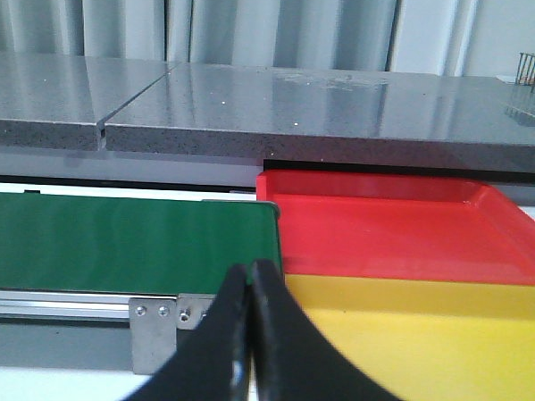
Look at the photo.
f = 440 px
What left/right and up/down correction puts the yellow tray at pixel (432,340) dead ahead of the jaws?
=> Right: 5.9 inches / down: 7.3 inches.
What's the approach distance from the fingertips to the yellow tray at pixel (432,340)?
=> Roughly 7.9 inches.
